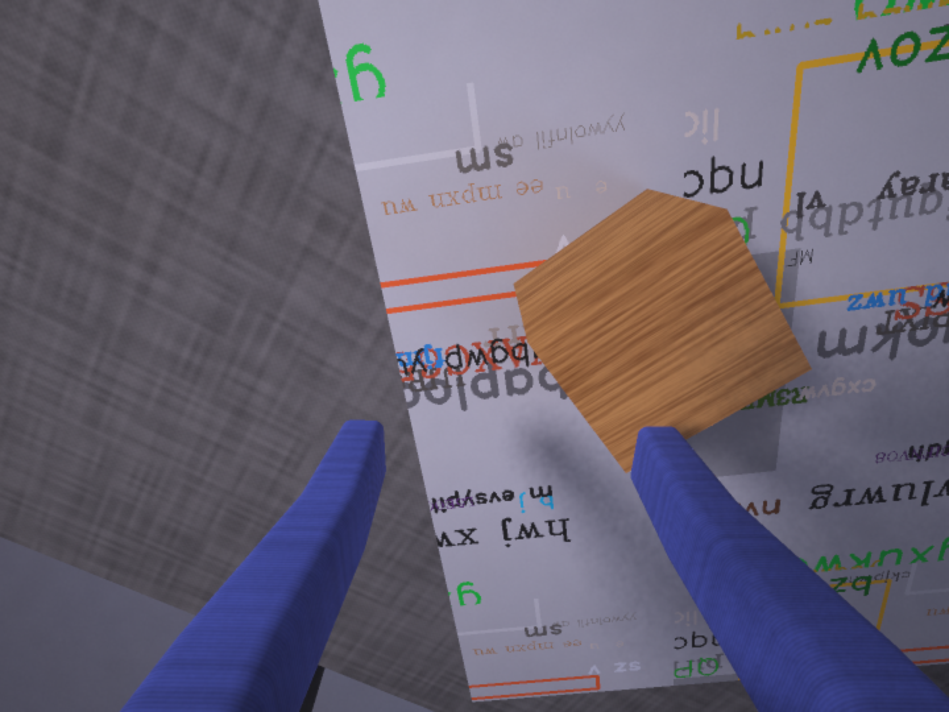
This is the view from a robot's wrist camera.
[INFO] left/right shift for the block (inches): right by 1.5
[INFO] vertical gripper jog to the block in wrist frame (inches): up by 1.0
[INFO] the block approach depth from the fingertips (inches): 0.7
[INFO] TCP delta to pixel (804, 95) (inches): right by 3.8, then up by 3.2, then forward by 3.0
[INFO] distance, fingertips to pixel (397, 663) (inches): 8.1
[INFO] pixel (574, 183) side relative to gripper (left/right): right
